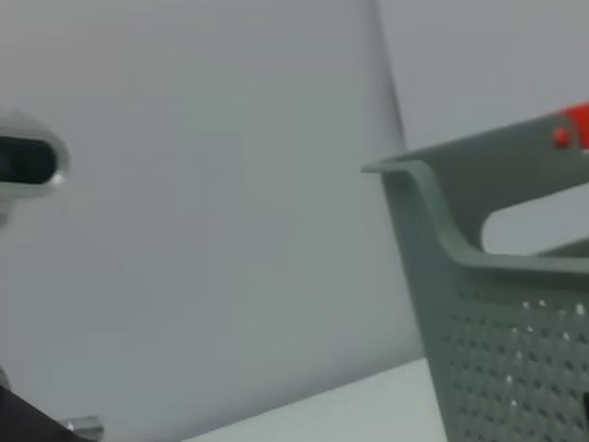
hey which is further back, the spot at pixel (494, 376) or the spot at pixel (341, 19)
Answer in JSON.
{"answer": "spot at pixel (341, 19)"}

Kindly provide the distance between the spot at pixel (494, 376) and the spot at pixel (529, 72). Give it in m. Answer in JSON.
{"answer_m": 0.396}

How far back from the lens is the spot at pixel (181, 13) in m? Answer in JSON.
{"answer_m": 0.859}

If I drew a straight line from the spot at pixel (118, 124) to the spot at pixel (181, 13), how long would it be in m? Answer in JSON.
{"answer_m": 0.097}

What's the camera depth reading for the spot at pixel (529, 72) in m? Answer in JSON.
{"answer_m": 0.783}

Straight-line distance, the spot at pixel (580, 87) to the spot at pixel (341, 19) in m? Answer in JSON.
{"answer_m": 0.236}

